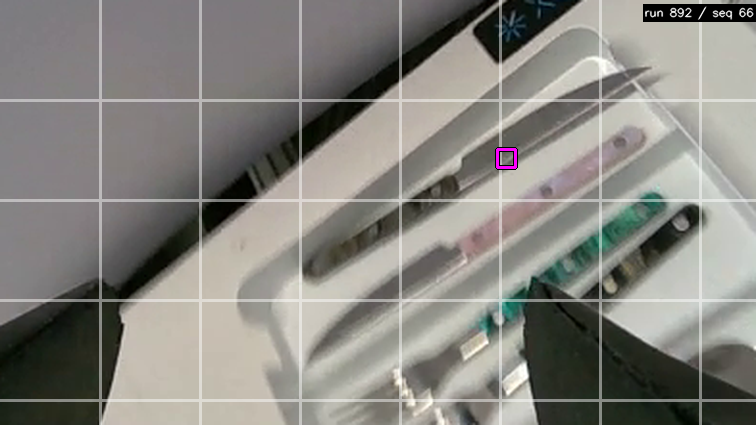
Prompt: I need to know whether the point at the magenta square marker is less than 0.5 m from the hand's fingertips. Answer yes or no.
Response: Yes.

